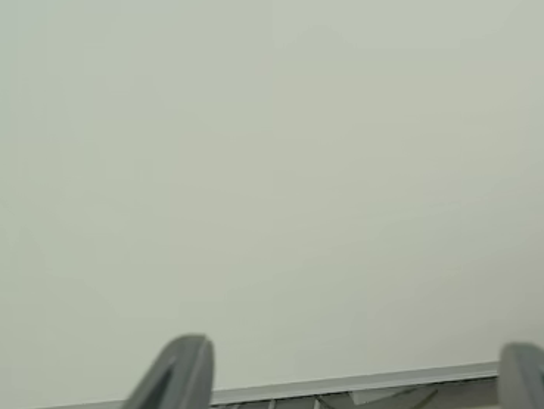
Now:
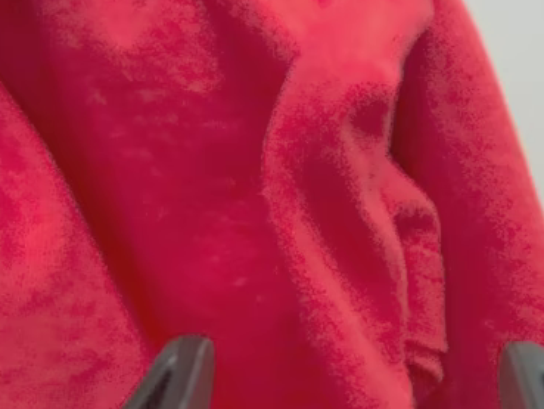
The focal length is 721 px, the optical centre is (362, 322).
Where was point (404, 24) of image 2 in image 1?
moved
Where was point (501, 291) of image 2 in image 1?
moved
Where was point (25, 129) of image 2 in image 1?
moved
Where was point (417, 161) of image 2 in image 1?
moved
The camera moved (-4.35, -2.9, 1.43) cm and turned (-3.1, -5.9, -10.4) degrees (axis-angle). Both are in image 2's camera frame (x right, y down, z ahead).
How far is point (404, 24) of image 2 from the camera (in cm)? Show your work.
Same point in image 1: it moved, so can't triangulate
Depth ~ 9.5 cm
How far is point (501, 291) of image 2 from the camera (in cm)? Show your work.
Same point in image 1: it moved, so can't triangulate
Depth ~ 11.3 cm
